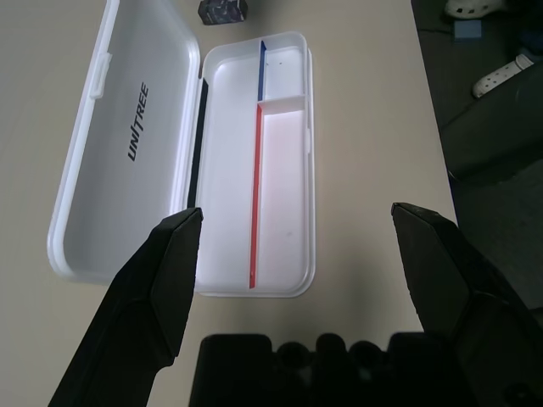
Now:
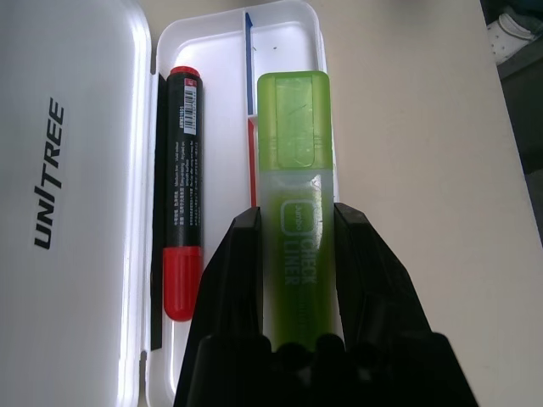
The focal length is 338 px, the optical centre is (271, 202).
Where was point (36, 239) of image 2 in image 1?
[129, 153]
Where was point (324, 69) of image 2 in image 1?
[310, 73]
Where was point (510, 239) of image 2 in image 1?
[428, 180]
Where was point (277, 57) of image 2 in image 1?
[282, 69]
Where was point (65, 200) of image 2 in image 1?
[145, 138]
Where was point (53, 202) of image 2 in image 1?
[138, 137]
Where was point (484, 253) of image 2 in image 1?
[410, 189]
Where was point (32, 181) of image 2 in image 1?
[129, 122]
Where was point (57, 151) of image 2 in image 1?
[142, 110]
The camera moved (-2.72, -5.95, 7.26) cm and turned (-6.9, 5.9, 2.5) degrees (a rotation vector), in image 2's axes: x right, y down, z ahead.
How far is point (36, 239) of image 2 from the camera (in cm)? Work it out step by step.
Same point in image 1: (129, 153)
Lens distortion: small
Without the rotation = (129, 153) rotated by (6.9, -5.9, -2.5) degrees = (79, 114)
Disparity in y = 114 - 239 = -125 px
Pixels from centre = 114 - 202 = -88 px
Depth = (focal length × move down - pixels from centre × move ahead) / disparity = (338 × (-5.95) - (-88) × 7.26) / (-125) = (-2011.1 - (-638.88)) / (-125) = -1372.22 / (-125) = 11.0 cm
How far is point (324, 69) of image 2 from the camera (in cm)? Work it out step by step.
Same point in image 1: (310, 73)
Lens distortion: small
Without the rotation = (310, 73) rotated by (6.9, -5.9, -2.5) degrees = (269, 24)
Disparity in x = 269 - 324 = -55 px
Pixels from centre = 269 - 271 = -2 px
Depth = (focal length × move right - pixels from centre × move ahead) / disparity = (338 × (-2.72) - (-2) × 7.26) / (-55) = (-919.36 - (-14.52)) / (-55) = -904.84 / (-55) = 16.5 cm
